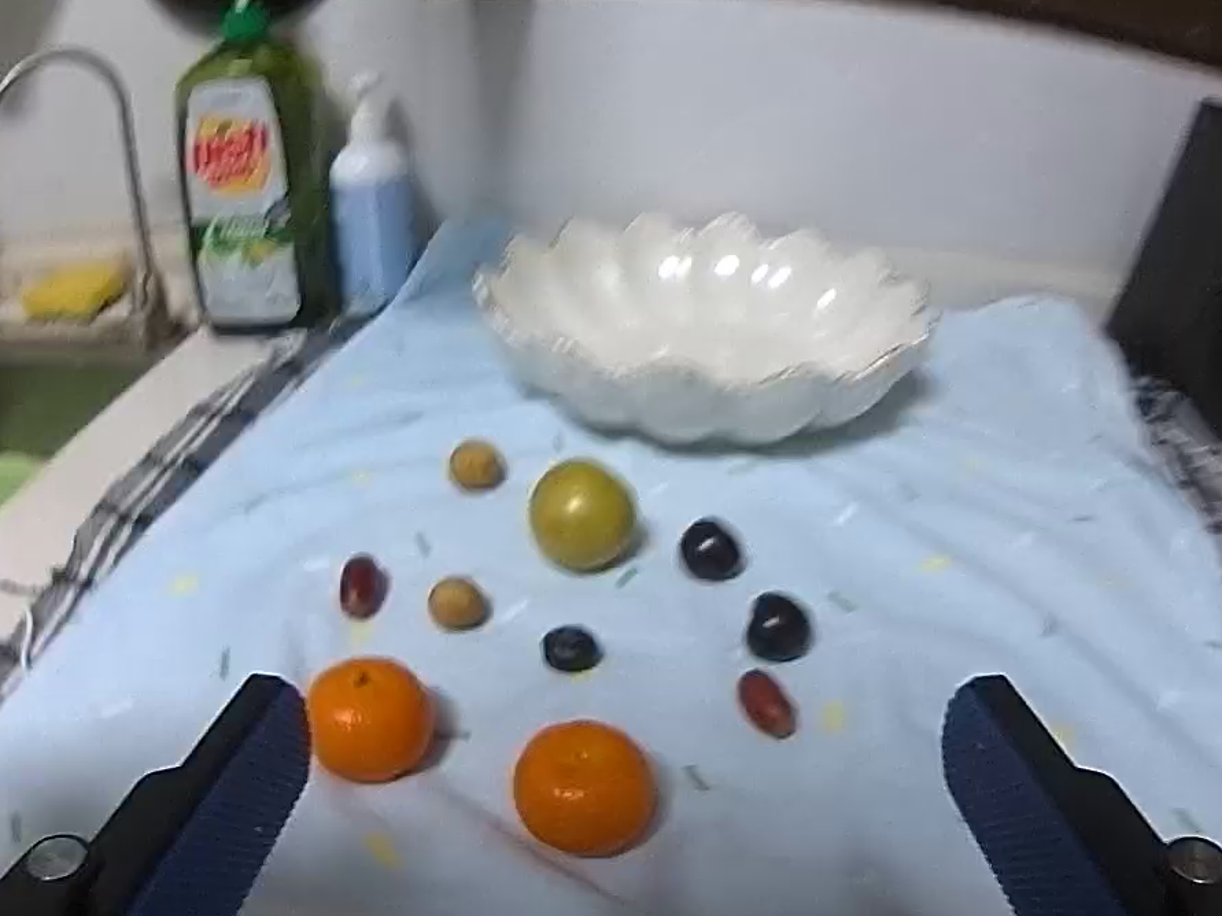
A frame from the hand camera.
The green round fruit or the white scalloped bowl, farther from camera?

the white scalloped bowl

100 millimeters: is the green round fruit wider than that? Write 1 for yes and 0 for no.

0

At what distance from the camera does the black knife block appear? (in millimeters)

510 millimeters

